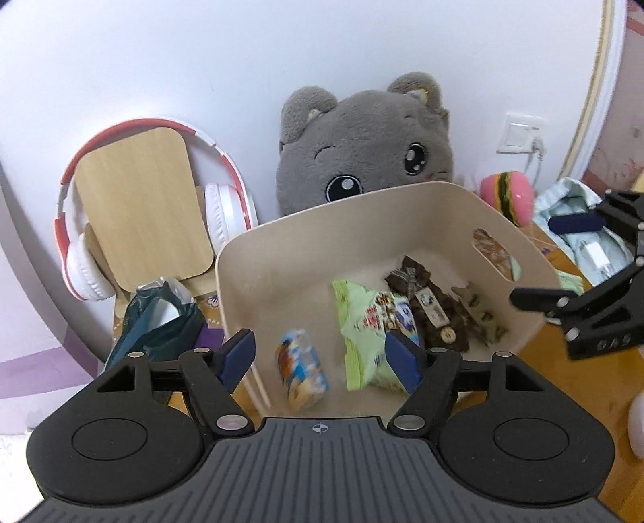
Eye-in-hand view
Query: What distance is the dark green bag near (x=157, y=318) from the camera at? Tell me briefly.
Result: It's 10.4 inches away.
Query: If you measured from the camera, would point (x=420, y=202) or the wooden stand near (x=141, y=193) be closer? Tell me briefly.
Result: It looks like the wooden stand near (x=141, y=193) is nearer.
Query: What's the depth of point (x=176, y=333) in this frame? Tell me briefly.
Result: 10.8 inches or so.
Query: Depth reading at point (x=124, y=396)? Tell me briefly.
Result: Point (x=124, y=396) sits about 2.4 inches away.
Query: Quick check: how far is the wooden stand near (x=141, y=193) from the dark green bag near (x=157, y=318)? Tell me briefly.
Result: Estimated: 5.1 inches.
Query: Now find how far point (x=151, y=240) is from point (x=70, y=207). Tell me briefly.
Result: Straight line: 4.3 inches.
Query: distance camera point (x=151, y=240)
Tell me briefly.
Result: 11.4 inches or so.
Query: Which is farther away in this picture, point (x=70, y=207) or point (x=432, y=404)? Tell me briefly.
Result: Point (x=70, y=207) sits farther back.
